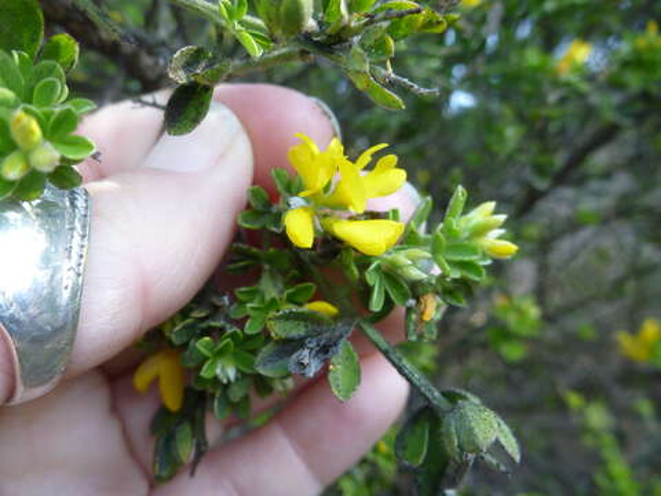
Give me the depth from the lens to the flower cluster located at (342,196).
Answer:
0.14 meters
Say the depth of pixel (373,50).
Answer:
0.12 meters
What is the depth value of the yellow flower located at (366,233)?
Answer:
0.13 meters
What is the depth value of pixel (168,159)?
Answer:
0.15 meters
